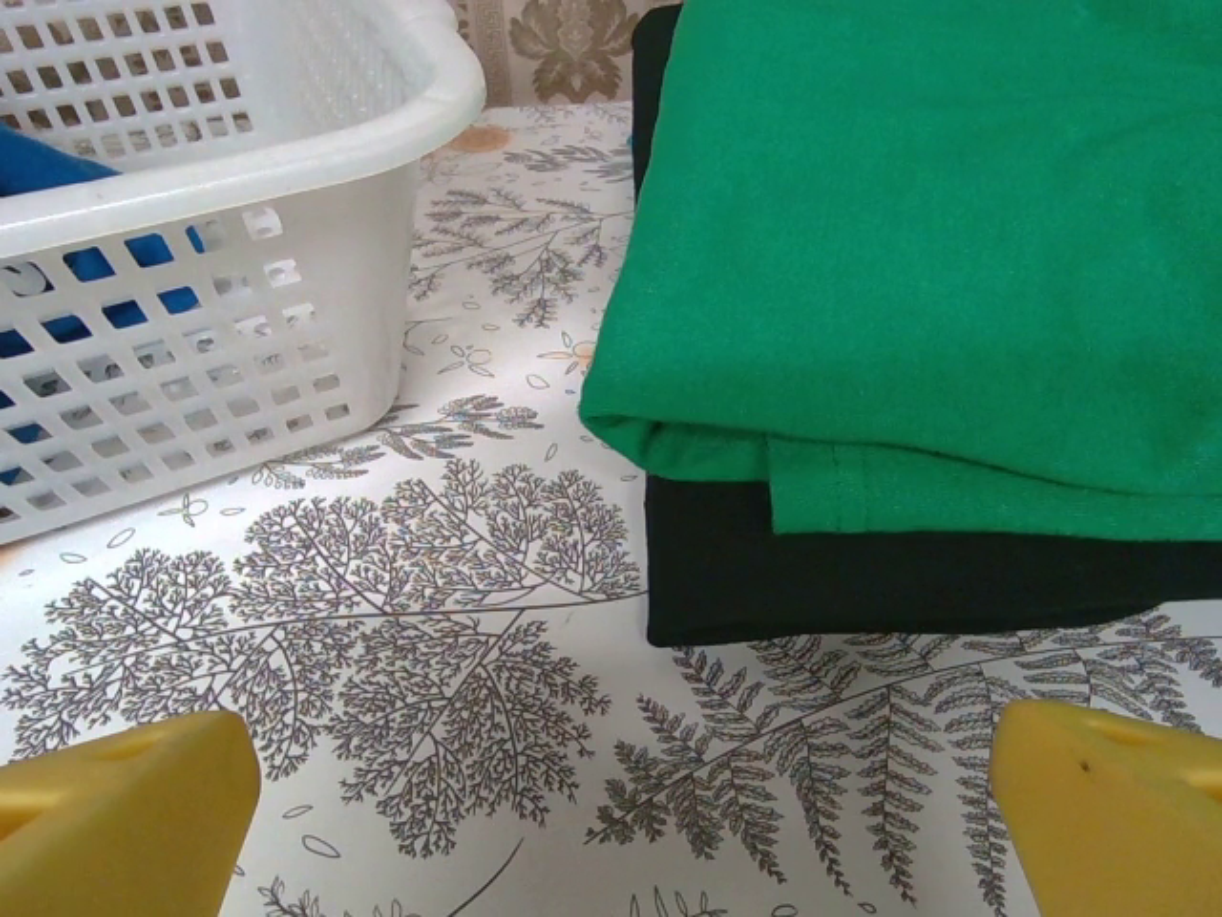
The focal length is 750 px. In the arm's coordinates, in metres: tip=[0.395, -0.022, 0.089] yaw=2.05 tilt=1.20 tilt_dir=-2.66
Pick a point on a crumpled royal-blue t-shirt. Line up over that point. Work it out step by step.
Crumpled royal-blue t-shirt: pixel (39, 163)
Going straight down, the gripper lands at: (627, 896)
Offset right in the image ≈ -0.179 m
Offset up in the image ≈ 0.187 m
Image right, in the arm's axes = (cos(yaw), sin(yaw)) = (cos(2.05), sin(2.05)) = (-0.461, 0.887)
Image up, in the arm's axes = (-sin(yaw), cos(yaw)) = (-0.887, -0.461)
Move = offset right · image right + offset up · image up = -0.179 · (-0.461, 0.887) + 0.187 · (-0.887, -0.461) = (-0.083, -0.245) m
New position = tip + move = (0.395, -0.022) + (-0.083, -0.245) = (0.312, -0.267) m
Distance to move = √((-0.083)² + (-0.245)²) = 0.259 m
Lined up to begin with (within 0.02 m)? 0.259 ≥ 0.02, so no
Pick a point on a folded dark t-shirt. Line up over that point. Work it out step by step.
Folded dark t-shirt: pixel (898, 564)
Going straight down, the gripper lands at: (627, 896)
Offset right in the image ≈ 0.066 m
Offset up in the image ≈ 0.065 m
Image right, in the arm's axes = (cos(yaw), sin(yaw)) = (cos(2.05), sin(2.05)) = (-0.461, 0.887)
Image up, in the arm's axes = (-sin(yaw), cos(yaw)) = (-0.887, -0.461)
Move = offset right · image right + offset up · image up = 0.066 · (-0.461, 0.887) + 0.065 · (-0.887, -0.461) = (-0.088, 0.029) m
New position = tip + move = (0.395, -0.022) + (-0.088, 0.029) = (0.307, 0.007) m
Distance to move = √((-0.088)² + 0.029²) = 0.093 m
Lined up to begin with (within 0.02 m)? 0.093 ≥ 0.02, so no
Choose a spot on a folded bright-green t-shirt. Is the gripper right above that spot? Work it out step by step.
Folded bright-green t-shirt: pixel (917, 249)
Going straight down, the gripper lands at: (627, 896)
Offset right in the image ≈ 0.066 m
Offset up in the image ≈ 0.105 m
Image right, in the arm's axes = (cos(yaw), sin(yaw)) = (cos(2.05), sin(2.05)) = (-0.461, 0.887)
Image up, in the arm's axes = (-sin(yaw), cos(yaw)) = (-0.887, -0.461)
Move = offset right · image right + offset up · image up = 0.066 · (-0.461, 0.887) + 0.105 · (-0.887, -0.461) = (-0.124, 0.010) m
New position = tip + move = (0.395, -0.022) + (-0.124, 0.010) = (0.271, -0.012) m
Distance to move = √((-0.124)² + 0.010²) = 0.124 m
Lined up (within 0.02 m)? 0.124 ≥ 0.02, so no
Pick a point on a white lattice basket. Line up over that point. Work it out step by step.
White lattice basket: pixel (210, 363)
Going straight down, the gripper lands at: (627, 896)
Offset right in the image ≈ -0.099 m
Offset up in the image ≈ 0.102 m
Image right, in the arm's axes = (cos(yaw), sin(yaw)) = (cos(2.05), sin(2.05)) = (-0.461, 0.887)
Image up, in the arm's axes = (-sin(yaw), cos(yaw)) = (-0.887, -0.461)
Move = offset right · image right + offset up · image up = -0.099 · (-0.461, 0.887) + 0.102 · (-0.887, -0.461) = (-0.045, -0.135) m
New position = tip + move = (0.395, -0.022) + (-0.045, -0.135) = (0.350, -0.157) m
Distance to move = √((-0.045)² + (-0.135)²) = 0.142 m
Lined up to begin with (within 0.02 m)? 0.142 ≥ 0.02, so no
